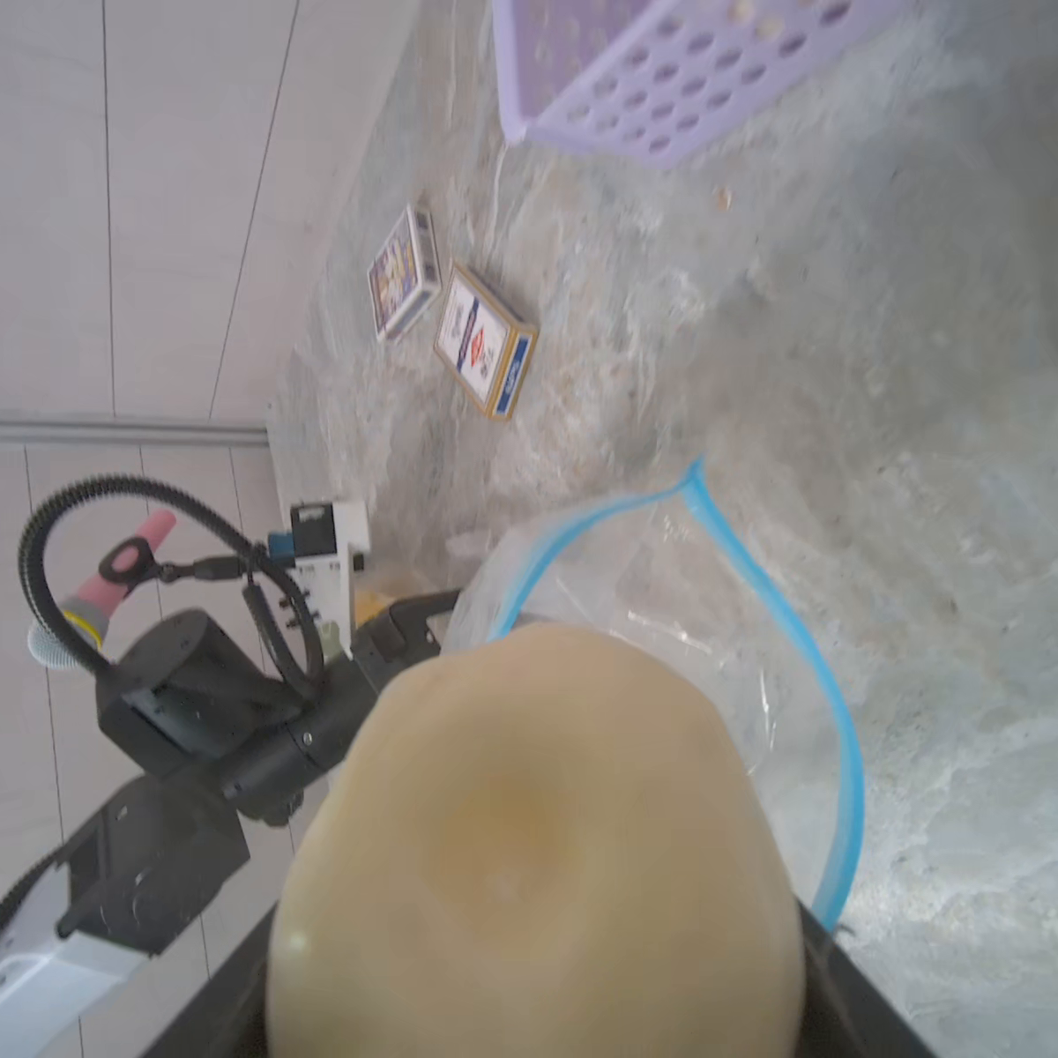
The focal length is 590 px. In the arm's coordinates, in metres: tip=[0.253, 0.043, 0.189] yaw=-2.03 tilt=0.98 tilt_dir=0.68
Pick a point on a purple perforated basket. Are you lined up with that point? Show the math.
Purple perforated basket: at (637, 78)
Going straight down, the gripper lands at: (966, 684)
Gap right in the image ≈ -0.083 m
Gap up in the image ≈ 0.190 m
Image right, in the arm's axes = (cos(yaw), sin(yaw)) = (cos(-2.03), sin(-2.03)) = (-0.443, -0.896)
Image up, in the arm's axes = (-sin(yaw), cos(yaw)) = (0.896, -0.443)
Move = gap right · image right + gap up · image up = -0.083 · (-0.443, -0.896) + 0.190 · (0.896, -0.443) = (0.207, -0.010) m
Target = tip + move = (0.253, 0.043) + (0.207, -0.010) = (0.460, 0.033) m
Length of the move = √(0.207² + (-0.010)²) = 0.207 m
Lined up (within 0.02 m)? 0.207 ≥ 0.02, so no
